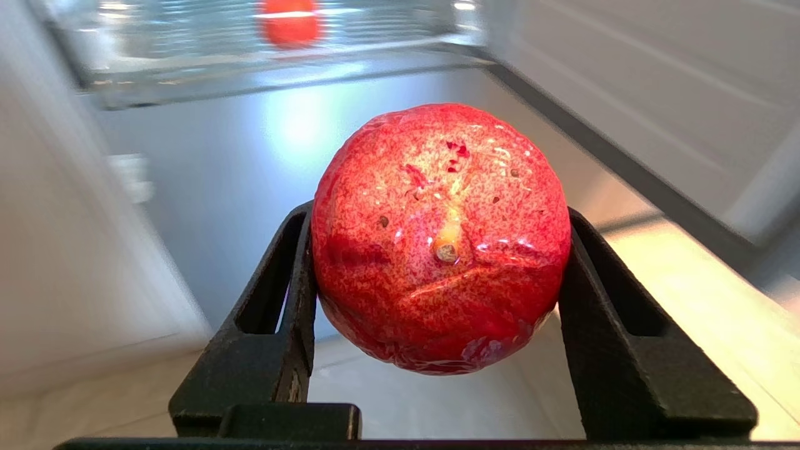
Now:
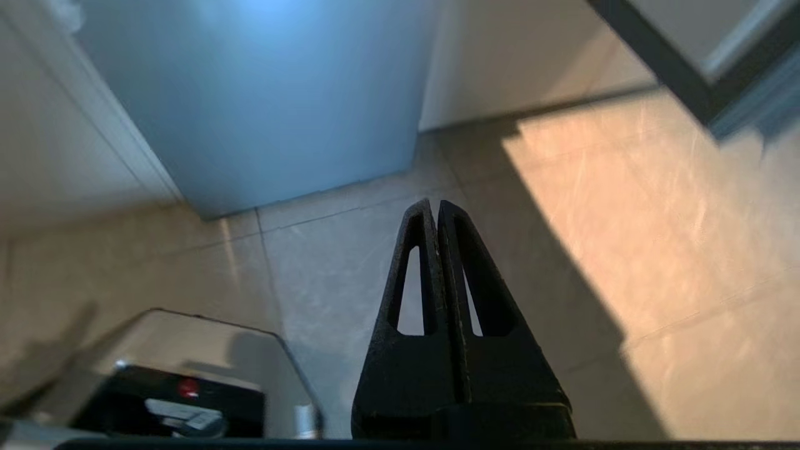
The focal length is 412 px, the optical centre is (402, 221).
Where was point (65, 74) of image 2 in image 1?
[124, 234]
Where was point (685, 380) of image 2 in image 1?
out of view
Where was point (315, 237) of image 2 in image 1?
[343, 380]
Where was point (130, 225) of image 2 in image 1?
[157, 371]
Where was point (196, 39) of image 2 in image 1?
[243, 200]
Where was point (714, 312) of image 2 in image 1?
out of view
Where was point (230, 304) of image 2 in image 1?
out of view
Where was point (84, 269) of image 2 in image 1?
[104, 422]
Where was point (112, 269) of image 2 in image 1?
[132, 421]
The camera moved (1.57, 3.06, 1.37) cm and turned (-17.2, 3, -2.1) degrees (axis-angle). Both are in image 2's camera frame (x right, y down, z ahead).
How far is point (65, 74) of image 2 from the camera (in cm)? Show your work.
Same point in image 1: (124, 234)
Lens distortion: small
With the camera's turn undone = (124, 234) rotated by (17.2, -3, 2.1) degrees = (81, 94)
Shift in y = 94 - 74 = 20 px
Pixels from centre = 94 - 221 = -127 px
Depth = (focal length * move down - pixels from centre * move ahead) / shift = (412 * 3.06 - (-127) * 1.37) / 20 = (1260.72 - (-173.99)) / 20 = 1434.71 / 20 = 71.7 cm
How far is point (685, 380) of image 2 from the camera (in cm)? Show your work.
Same point in image 1: out of view, so can't triangulate
Depth ≈ 101.9 cm
